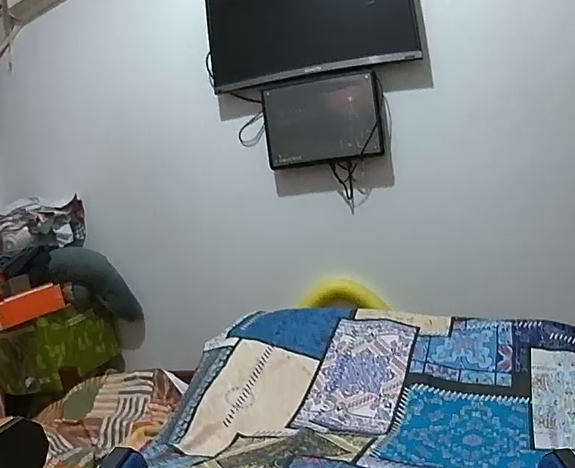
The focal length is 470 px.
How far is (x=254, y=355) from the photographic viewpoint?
34.81 inches

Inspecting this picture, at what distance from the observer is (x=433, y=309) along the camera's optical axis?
5.227ft

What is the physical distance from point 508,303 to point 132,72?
5.686 ft

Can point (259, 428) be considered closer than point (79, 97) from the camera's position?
Yes

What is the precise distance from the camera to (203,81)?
68.40 inches

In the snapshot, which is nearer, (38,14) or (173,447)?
(173,447)

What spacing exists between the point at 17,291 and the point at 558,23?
2.170m

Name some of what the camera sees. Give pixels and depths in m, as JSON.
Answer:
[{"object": "wall television", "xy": [313, 17], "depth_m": 1.506}]

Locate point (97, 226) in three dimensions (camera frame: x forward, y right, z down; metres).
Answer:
(1.966, -0.841, -0.059)

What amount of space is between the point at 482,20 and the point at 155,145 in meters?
1.308

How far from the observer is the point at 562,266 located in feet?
4.661

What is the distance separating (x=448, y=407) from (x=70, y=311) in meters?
1.513

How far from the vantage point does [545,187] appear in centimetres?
140.9

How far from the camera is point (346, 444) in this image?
1.925 feet

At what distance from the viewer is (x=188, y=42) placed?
1.736 metres

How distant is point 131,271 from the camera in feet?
6.382

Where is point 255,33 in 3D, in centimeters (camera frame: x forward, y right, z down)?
(157.3, -12.7, -72.4)

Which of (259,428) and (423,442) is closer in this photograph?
(423,442)
